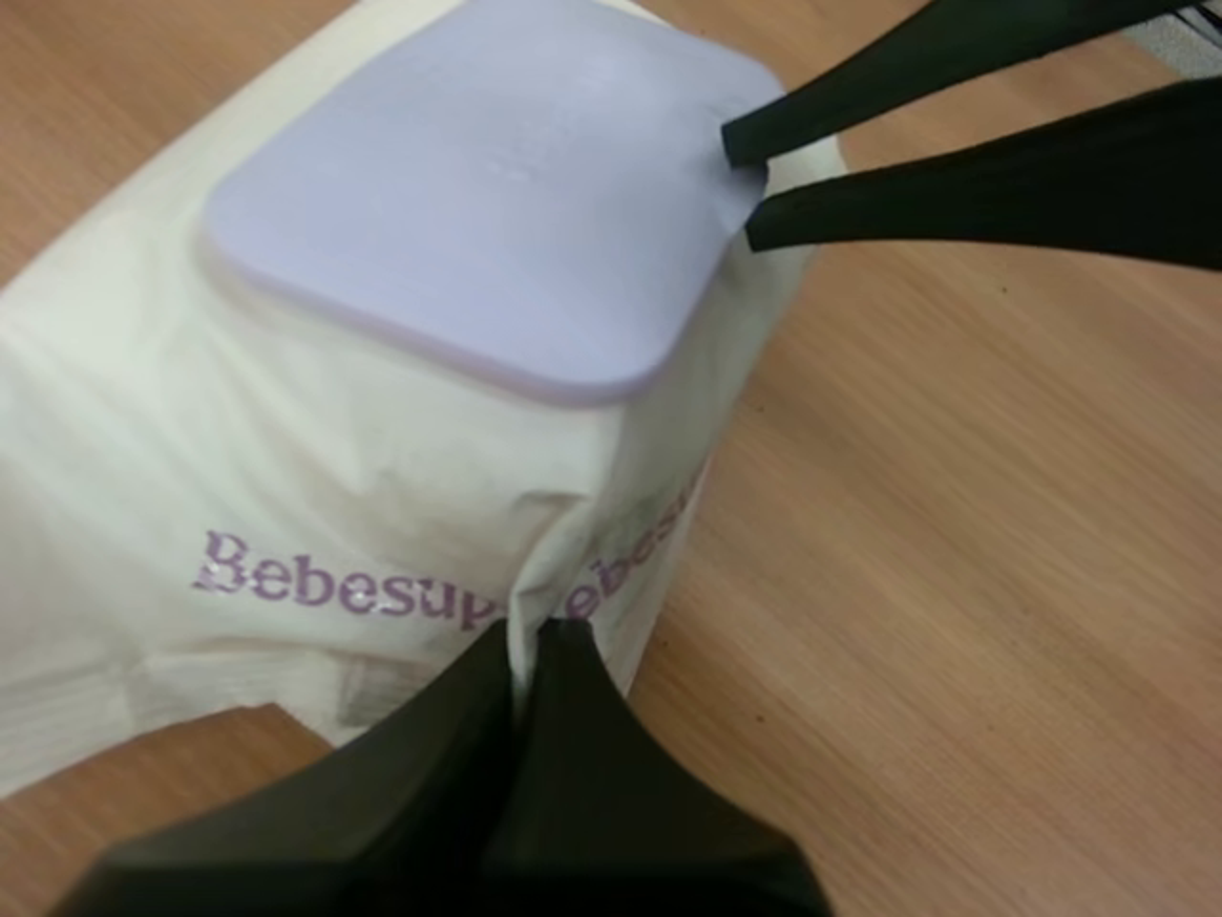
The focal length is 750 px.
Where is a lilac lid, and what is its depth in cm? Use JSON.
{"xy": [476, 182], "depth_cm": 12.1}
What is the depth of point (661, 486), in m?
0.13
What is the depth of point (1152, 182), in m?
0.09
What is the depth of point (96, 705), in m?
0.12
